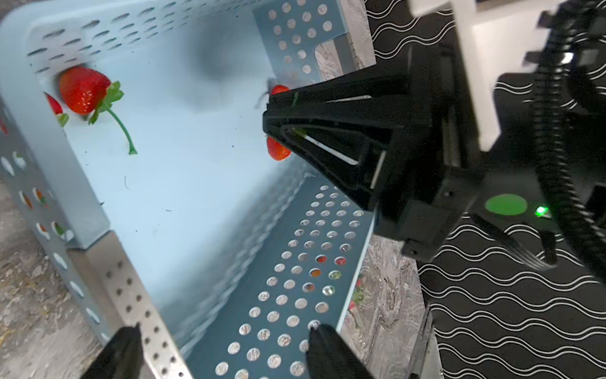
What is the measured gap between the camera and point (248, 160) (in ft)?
0.977

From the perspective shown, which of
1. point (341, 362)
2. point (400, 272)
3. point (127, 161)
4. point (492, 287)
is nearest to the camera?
point (341, 362)

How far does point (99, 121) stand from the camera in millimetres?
173

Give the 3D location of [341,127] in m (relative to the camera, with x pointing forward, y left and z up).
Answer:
(0.196, -0.020, 0.033)

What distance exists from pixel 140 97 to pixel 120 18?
8.5 cm

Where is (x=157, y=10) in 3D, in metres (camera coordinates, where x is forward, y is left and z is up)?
(0.140, 0.067, 0.078)

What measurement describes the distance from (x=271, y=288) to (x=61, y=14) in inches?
8.69

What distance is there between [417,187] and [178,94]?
0.164 meters

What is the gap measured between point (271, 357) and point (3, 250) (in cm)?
16.0

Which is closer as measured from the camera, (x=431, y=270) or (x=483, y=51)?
(x=483, y=51)

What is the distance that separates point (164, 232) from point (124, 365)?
0.144 metres

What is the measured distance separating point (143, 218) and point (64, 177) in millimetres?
121

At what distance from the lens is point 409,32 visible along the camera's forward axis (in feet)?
2.420

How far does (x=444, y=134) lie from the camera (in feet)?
0.583

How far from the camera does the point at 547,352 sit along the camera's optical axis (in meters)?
0.777

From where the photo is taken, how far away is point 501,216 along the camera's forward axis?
0.203m

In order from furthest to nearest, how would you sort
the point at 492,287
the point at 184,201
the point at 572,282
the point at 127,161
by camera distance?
1. the point at 492,287
2. the point at 572,282
3. the point at 184,201
4. the point at 127,161

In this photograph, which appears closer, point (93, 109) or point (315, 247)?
point (93, 109)

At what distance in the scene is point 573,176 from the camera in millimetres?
185

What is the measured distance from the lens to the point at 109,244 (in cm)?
9.5

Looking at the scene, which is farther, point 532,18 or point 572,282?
point 572,282

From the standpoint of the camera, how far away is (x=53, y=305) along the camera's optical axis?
0.487 ft

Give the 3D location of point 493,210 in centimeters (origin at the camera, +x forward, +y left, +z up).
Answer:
(20.2, -9.5, -0.9)
